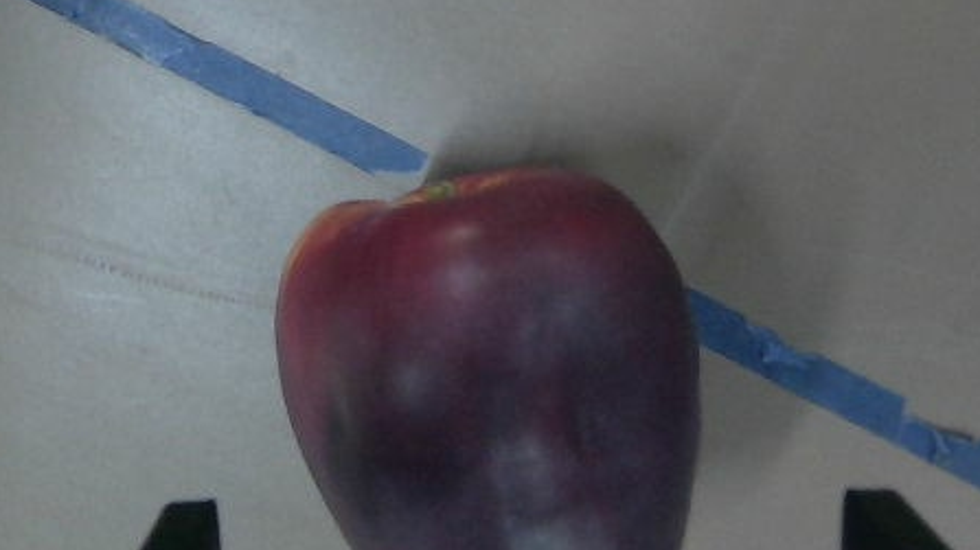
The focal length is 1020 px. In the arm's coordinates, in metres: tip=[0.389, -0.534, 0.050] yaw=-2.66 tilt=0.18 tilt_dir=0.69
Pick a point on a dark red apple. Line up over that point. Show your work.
Dark red apple: at (492, 353)
Where the gripper would land: (525, 520)
Error right in the picture ~ -0.004 m
Error up in the picture ~ 0.028 m
Picture right, in the arm's axes = (cos(yaw), sin(yaw)) = (cos(-2.66), sin(-2.66)) = (-0.886, -0.463)
Picture up, in the arm's axes = (-sin(yaw), cos(yaw)) = (0.463, -0.886)
Move = error right * picture right + error up * picture up = -0.004 * (-0.886, -0.463) + 0.028 * (0.463, -0.886) = (0.017, -0.023) m
Target = tip + move = (0.389, -0.534) + (0.017, -0.023) = (0.406, -0.557) m
Length of the move = sqrt(0.017**2 + (-0.023)**2) = 0.029 m
Lined up already (within 0.02 m)? 0.029 >= 0.02, so no
